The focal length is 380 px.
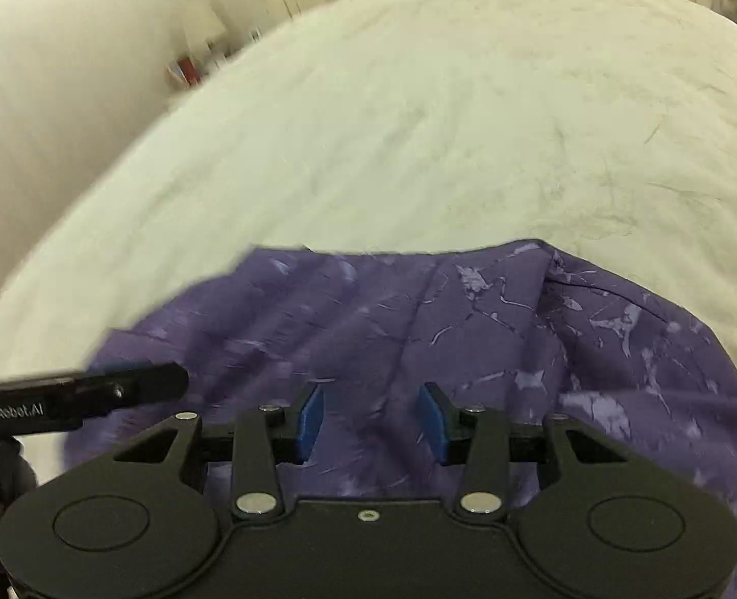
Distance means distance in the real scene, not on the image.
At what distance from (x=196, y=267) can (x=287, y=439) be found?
268 mm

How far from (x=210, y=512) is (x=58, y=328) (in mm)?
444

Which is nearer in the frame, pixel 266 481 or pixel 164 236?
pixel 266 481

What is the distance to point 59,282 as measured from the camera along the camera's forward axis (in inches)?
15.97

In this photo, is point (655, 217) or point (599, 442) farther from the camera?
point (655, 217)

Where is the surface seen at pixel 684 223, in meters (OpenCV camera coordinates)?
(0.199, -0.049, 0.174)

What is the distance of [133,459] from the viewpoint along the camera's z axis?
7.0 cm

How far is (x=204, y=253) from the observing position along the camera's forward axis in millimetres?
322

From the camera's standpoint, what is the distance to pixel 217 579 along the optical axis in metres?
0.038

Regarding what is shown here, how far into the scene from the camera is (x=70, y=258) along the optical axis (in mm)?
440

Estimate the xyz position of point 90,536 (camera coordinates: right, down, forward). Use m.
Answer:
(-0.044, 0.037, 0.039)

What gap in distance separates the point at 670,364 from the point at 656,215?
0.114 metres

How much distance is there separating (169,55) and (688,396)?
2.005m

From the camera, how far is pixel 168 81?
4.501 ft

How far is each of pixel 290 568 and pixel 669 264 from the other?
226mm

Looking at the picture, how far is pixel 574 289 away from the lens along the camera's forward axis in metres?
0.172

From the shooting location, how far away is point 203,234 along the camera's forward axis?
0.344m

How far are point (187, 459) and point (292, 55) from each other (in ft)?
2.935

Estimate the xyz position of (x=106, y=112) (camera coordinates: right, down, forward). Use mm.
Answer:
(-1096, -792, 1166)

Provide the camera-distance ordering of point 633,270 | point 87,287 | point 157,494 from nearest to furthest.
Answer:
point 157,494 → point 633,270 → point 87,287

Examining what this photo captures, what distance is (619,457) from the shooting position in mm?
65

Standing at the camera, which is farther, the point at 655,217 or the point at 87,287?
the point at 87,287

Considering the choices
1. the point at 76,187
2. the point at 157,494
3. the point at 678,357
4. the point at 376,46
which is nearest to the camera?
the point at 157,494
